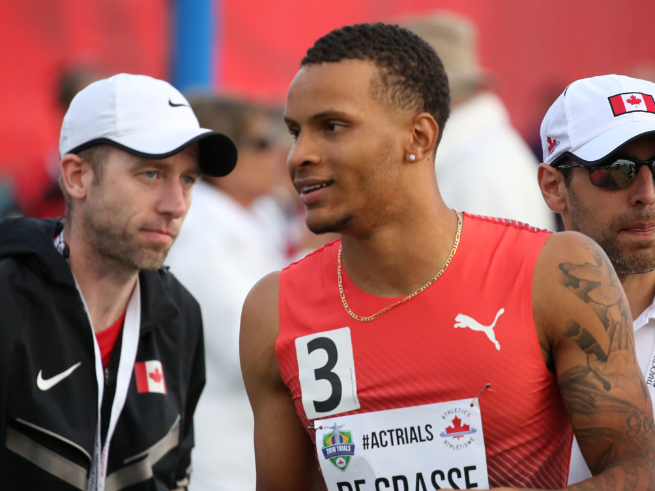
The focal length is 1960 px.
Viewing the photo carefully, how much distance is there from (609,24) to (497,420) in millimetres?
18397

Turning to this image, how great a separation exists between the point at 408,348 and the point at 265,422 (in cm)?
68

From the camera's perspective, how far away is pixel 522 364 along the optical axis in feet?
17.6

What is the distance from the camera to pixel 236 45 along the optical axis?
1855cm

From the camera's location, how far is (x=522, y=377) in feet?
17.6

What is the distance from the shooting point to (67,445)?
21.5 feet

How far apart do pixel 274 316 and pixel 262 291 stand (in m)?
0.17

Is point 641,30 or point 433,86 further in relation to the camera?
point 641,30

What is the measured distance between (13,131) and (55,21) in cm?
107

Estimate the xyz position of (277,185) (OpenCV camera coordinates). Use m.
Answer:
(-0.39, -0.47, 15.22)

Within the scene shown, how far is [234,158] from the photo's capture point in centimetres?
777

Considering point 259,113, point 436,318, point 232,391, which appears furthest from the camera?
point 259,113

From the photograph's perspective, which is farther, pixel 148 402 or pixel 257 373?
pixel 148 402

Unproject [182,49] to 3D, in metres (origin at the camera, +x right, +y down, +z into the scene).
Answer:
(-0.98, -1.31, 13.18)

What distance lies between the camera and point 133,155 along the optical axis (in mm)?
7256

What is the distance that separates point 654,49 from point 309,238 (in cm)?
1137

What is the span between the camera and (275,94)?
61.2 ft

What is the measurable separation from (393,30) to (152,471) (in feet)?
7.03

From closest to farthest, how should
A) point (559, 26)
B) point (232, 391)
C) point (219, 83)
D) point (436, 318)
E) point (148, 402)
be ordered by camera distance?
point (436, 318) < point (148, 402) < point (232, 391) < point (219, 83) < point (559, 26)

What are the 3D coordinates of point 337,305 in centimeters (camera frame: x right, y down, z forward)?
(3, 18, 585)

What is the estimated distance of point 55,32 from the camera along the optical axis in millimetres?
17342

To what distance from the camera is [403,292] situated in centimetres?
574

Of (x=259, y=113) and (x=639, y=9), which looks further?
(x=639, y=9)
